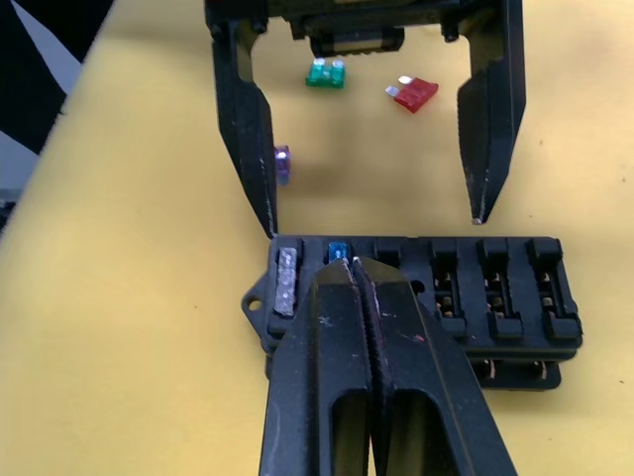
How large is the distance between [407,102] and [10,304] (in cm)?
17.8

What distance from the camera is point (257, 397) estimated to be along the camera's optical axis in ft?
0.41

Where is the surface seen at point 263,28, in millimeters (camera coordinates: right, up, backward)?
(-18, 68, -126)

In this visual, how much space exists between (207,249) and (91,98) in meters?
0.10

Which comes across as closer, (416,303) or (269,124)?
(416,303)

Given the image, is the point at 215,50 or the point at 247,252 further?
the point at 247,252

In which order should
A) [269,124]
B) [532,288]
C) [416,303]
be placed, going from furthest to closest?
[269,124] → [532,288] → [416,303]

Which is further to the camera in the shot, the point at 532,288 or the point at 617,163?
the point at 617,163

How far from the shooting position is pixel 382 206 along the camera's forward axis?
0.503 feet

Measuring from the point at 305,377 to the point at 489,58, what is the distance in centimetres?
11.7

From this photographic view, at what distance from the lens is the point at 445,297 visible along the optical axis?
112 mm

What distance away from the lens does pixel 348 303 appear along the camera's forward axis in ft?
0.23

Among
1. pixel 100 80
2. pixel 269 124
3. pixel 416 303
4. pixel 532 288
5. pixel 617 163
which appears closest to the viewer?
pixel 416 303

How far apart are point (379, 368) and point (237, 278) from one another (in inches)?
3.55

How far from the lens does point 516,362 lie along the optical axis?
111 mm

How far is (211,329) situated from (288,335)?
0.07 metres

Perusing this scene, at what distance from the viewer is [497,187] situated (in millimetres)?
126

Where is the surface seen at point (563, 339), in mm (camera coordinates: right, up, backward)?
(66, -27, -103)

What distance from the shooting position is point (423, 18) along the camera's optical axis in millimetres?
126

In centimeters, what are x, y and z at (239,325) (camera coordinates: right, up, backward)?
(-2.7, -3.1, -13.5)

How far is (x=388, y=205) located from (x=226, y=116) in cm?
6.9

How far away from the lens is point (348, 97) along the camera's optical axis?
0.18 metres

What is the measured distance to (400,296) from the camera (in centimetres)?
7.3
